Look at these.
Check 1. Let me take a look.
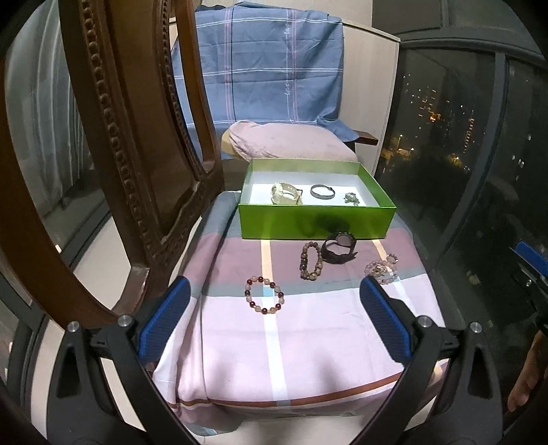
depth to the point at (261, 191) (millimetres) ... 492
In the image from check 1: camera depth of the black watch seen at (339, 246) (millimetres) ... 355
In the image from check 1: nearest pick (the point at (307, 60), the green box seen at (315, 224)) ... green box seen at (315, 224)
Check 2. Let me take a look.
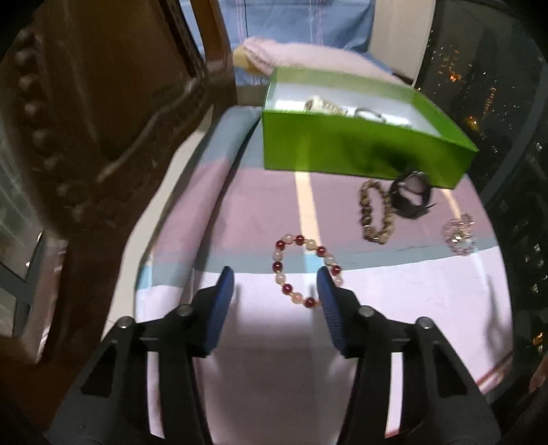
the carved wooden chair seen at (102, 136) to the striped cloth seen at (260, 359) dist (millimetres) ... 166
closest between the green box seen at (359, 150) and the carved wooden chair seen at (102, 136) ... carved wooden chair
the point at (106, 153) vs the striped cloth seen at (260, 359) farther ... striped cloth seen at (260, 359)
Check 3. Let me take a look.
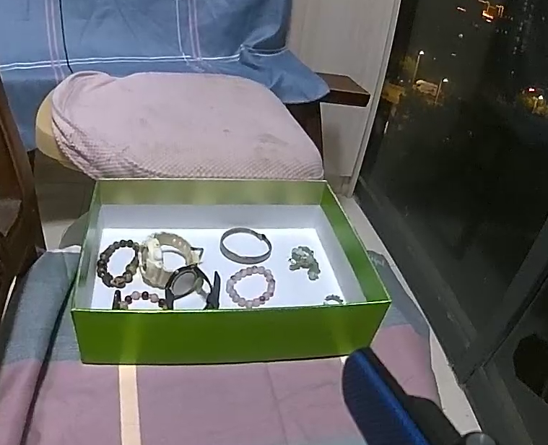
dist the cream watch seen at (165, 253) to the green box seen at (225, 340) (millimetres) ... 162
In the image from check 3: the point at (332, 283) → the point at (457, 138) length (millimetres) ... 758
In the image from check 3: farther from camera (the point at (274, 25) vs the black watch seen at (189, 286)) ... point at (274, 25)
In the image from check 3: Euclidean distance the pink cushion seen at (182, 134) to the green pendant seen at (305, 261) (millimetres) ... 230
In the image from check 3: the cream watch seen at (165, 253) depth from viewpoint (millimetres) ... 488
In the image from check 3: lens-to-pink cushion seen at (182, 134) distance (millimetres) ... 570
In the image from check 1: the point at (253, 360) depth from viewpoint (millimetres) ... 202
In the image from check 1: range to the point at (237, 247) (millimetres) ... 347
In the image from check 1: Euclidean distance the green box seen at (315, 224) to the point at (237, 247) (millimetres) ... 135
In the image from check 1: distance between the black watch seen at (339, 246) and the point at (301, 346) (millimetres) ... 189
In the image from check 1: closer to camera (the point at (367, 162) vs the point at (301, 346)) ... point at (301, 346)
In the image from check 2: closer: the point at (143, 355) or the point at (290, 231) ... point at (143, 355)
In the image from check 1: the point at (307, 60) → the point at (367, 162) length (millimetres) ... 755
